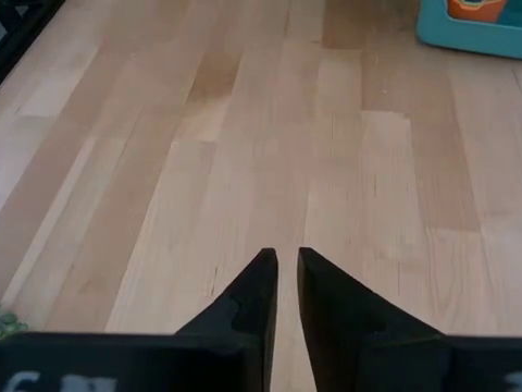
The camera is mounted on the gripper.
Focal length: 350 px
How far must the arm move sideways so the gripper is aligned with the basket at 493,33 (cm)?
23.4 right

Along the gripper's forward direction, how far do the fingertips have left to the basket at 493,33 (cm)? Digits only.
29.4

What is the up/down distance the TCP must travel in the tool frame to align with the basket at 493,33 (cm)?
9.3 up

